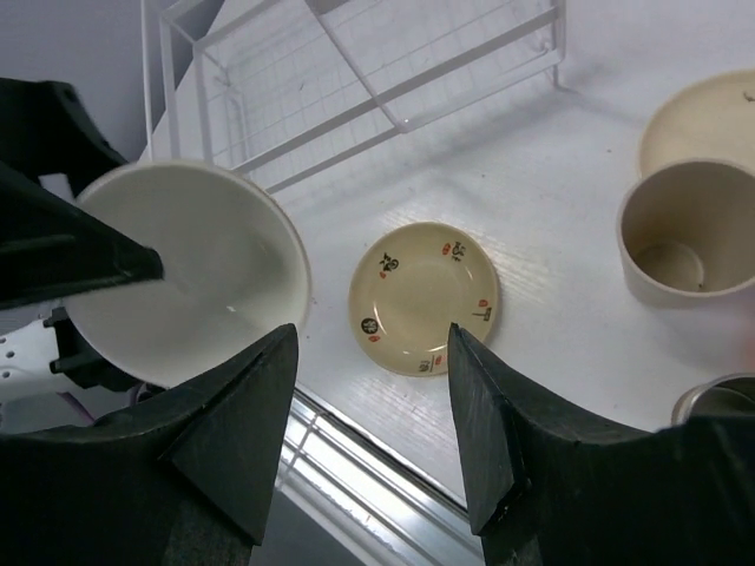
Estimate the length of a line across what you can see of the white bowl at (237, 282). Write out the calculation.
Physical span ≈ 11.3 cm
Edges: (68, 312), (285, 215)
Span in pixels = √((285 - 68)² + (312 - 215)²) = 238 px
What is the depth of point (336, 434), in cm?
47.1
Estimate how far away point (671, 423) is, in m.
0.361
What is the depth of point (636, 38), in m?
0.442
